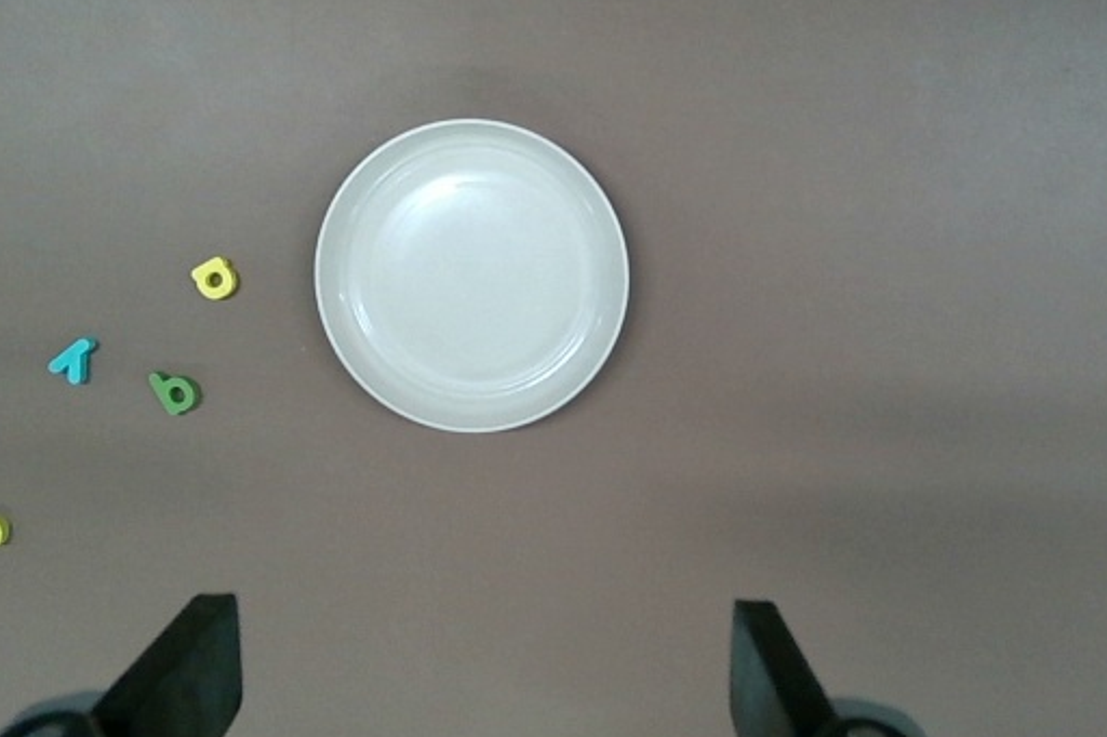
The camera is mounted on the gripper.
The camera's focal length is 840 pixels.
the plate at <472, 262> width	19.8 centimetres
